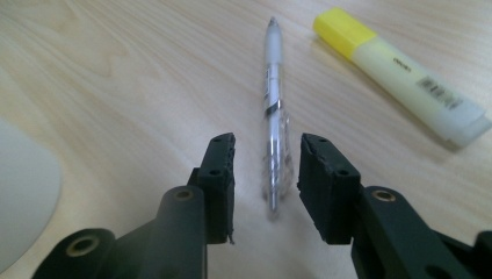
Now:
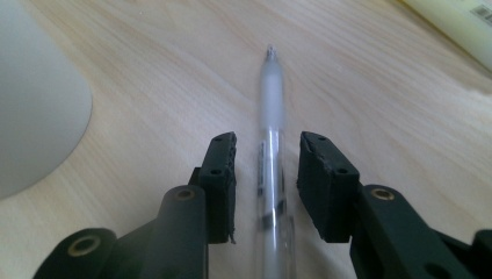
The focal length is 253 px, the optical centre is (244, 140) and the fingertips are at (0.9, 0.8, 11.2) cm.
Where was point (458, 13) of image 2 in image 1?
[406, 85]
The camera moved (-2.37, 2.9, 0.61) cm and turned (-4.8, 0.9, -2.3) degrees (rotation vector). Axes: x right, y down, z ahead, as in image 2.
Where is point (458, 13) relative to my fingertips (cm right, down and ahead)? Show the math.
In image 1: (406, 85)
Lens distortion: small
With the camera's turn undone = (406, 85) rotated by (4.8, -0.9, 2.3) degrees = (406, 70)
Shift in y = 70 − 13 = 57 px
Pixels from centre = 70 − 140 = -70 px
Depth = (focal length × move down − pixels from centre × move ahead) ÷ shift = (253 × 2.9 − (-70) × 0.61) ÷ 57 = (733.7 − (-42.7)) ÷ 57 = 776.4 ÷ 57 = 13.6 cm
Right of the camera = (x − centre x) × depth ÷ focal length = (458 − 244) × 13.6 ÷ 253 = 11.5 cm
Down from the camera = (y − centre y) × depth ÷ focal length = (13 − 140) × 13.6 ÷ 253 = -6.8 cm
Offset = (right, down, depth) − fingertips = (11.5, -6.8, 13.6) − (0.9, 0.8, 11.2) = (10.6, -7.6, 2.4) cm
If I closed now, would that point be between the fingertips? no
